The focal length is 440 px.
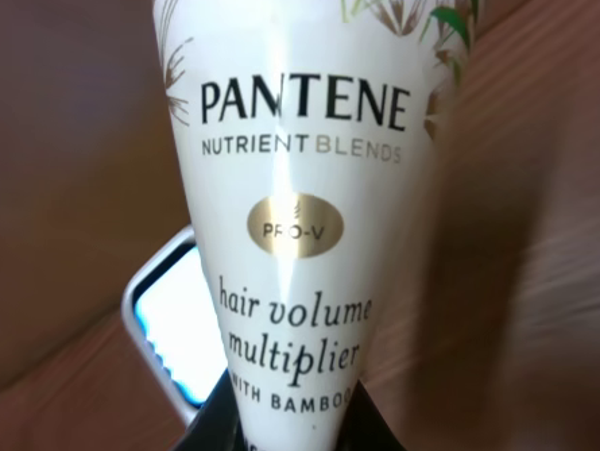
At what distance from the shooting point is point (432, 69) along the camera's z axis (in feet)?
0.188

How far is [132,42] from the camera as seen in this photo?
0.653ft

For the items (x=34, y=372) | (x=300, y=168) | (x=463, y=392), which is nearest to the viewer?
(x=300, y=168)

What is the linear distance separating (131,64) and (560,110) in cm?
22.8

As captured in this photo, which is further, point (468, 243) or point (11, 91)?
point (468, 243)

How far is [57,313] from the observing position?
395 millimetres

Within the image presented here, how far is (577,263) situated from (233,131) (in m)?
0.223

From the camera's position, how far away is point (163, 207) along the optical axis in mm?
316

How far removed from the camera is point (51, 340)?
433 millimetres

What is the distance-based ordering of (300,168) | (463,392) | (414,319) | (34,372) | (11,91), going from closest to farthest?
1. (300,168)
2. (11,91)
3. (463,392)
4. (414,319)
5. (34,372)

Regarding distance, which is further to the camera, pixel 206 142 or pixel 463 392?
pixel 463 392

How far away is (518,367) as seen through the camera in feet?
0.733

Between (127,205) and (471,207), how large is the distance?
223 millimetres

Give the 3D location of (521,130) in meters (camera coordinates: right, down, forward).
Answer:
(0.126, -0.054, 0.251)

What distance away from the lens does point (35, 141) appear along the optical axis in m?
0.227

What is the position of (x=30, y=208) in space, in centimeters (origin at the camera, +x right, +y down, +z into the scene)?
(-17.0, -1.1, 26.9)

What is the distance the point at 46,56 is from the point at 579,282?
273 mm

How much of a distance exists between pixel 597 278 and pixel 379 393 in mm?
129

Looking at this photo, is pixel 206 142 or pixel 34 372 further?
pixel 34 372

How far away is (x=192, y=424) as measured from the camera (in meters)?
0.065

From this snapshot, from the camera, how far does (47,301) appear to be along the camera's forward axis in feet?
1.225

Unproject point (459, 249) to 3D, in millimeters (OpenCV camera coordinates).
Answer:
(91, 13, 252)

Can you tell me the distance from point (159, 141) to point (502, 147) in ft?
0.660
